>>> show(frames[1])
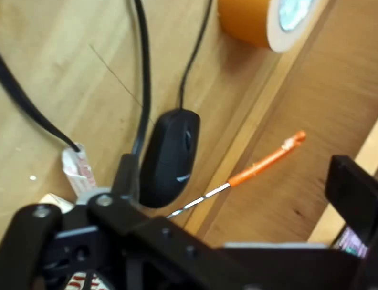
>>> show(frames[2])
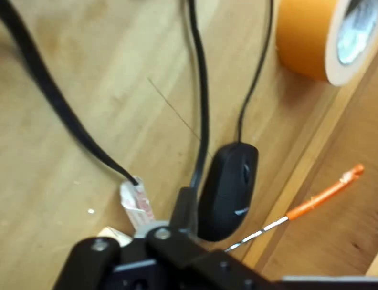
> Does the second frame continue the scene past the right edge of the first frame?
no
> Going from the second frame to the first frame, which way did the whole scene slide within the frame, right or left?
left
